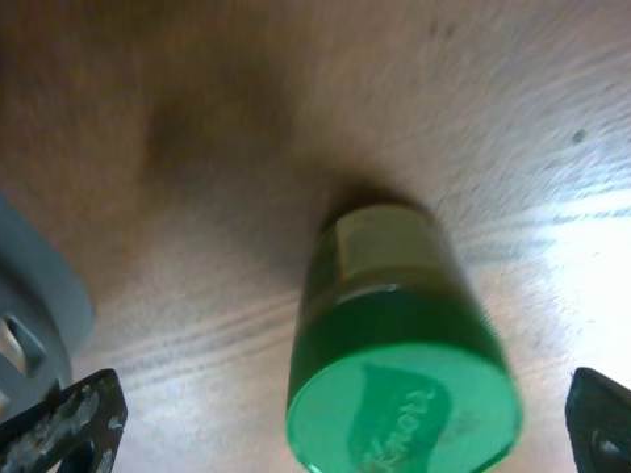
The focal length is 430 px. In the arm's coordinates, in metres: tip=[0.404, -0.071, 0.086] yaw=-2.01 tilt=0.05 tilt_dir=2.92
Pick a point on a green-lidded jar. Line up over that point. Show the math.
Green-lidded jar: at (404, 406)
Going straight down, the gripper lands at: (348, 336)
Error right in the image ≈ 0.014 m
Error up in the image ≈ -0.019 m
Image right, in the arm's axes = (cos(yaw), sin(yaw)) = (cos(-2.01), sin(-2.01)) = (-0.425, -0.905)
Image up, in the arm's axes = (-sin(yaw), cos(yaw)) = (0.905, -0.425)
Move = error right · image right + error up · image up = 0.014 · (-0.425, -0.905) + (-0.019) · (0.905, -0.425) = (-0.023, -0.005) m
Goal = tip + move = (0.404, -0.071) + (-0.023, -0.005) = (0.381, -0.076) m
Length of the move = √((-0.023)² + (-0.005)²) = 0.024 m
Already lined up (within 0.02 m)? 0.024 ≥ 0.02, so no
